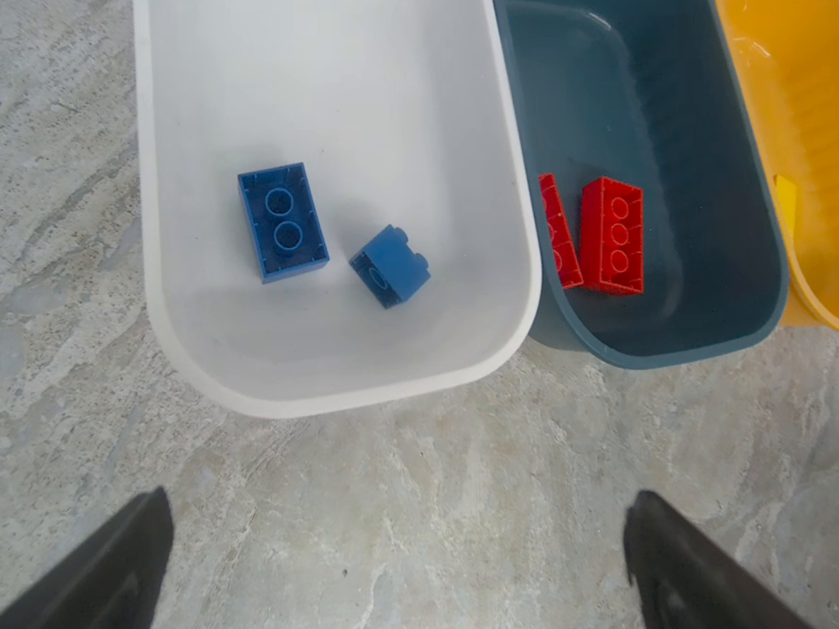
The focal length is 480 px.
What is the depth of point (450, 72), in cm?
27.1
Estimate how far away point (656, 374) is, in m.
0.308
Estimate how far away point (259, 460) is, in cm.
22.4
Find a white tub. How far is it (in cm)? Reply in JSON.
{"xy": [316, 52], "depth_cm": 27.5}
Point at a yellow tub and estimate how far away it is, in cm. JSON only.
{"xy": [830, 141], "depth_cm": 37.7}
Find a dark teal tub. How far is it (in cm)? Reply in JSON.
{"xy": [684, 104], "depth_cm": 31.8}
